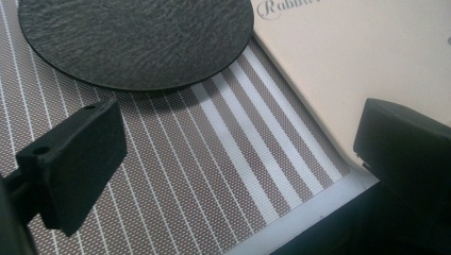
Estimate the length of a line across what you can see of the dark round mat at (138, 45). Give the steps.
Actual size ≈ 17.5 cm
Edge pixels: (30, 45), (246, 45)
Size in the image = 246 - 30 = 216 px
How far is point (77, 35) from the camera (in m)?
0.20
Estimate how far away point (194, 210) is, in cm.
16.3
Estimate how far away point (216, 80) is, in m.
0.22
